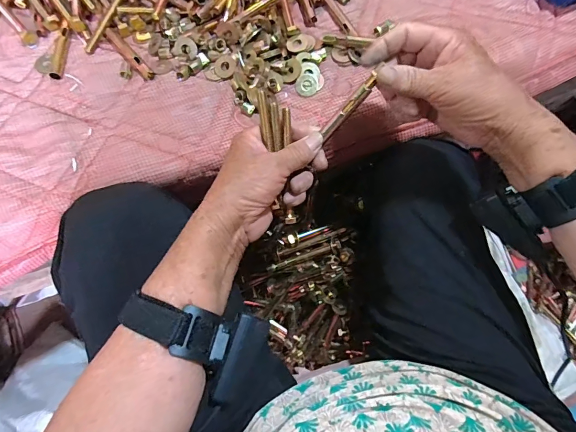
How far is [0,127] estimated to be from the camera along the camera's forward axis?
1.237ft

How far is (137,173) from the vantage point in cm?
36.1

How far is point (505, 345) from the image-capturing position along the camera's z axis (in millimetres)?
353

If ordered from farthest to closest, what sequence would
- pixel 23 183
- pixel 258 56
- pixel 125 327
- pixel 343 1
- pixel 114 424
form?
pixel 343 1
pixel 258 56
pixel 23 183
pixel 125 327
pixel 114 424

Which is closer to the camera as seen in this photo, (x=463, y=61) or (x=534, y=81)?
(x=463, y=61)

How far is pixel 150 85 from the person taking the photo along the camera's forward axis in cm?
39.8

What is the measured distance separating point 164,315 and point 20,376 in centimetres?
60.5

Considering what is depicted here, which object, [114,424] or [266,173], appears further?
[266,173]

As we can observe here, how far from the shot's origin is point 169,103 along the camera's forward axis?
38.8cm

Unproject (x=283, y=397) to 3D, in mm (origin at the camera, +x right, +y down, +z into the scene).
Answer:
(-4, 168, 335)

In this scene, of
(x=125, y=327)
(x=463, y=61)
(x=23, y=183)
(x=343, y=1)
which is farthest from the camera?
(x=343, y=1)

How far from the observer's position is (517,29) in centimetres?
43.6

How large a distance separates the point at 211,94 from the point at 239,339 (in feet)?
0.847

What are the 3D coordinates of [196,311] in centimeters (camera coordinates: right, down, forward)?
(-6.7, 7.0, 26.6)

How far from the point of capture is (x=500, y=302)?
0.368 metres

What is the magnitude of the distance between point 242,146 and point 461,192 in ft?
0.830

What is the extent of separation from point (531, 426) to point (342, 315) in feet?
0.949

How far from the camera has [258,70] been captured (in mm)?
396

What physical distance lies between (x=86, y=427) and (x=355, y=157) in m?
0.357

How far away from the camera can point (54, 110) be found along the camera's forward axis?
0.386m

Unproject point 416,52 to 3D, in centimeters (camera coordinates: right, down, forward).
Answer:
(11.0, -14.0, 31.0)

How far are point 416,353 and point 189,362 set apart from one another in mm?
238

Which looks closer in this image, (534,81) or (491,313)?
(491,313)
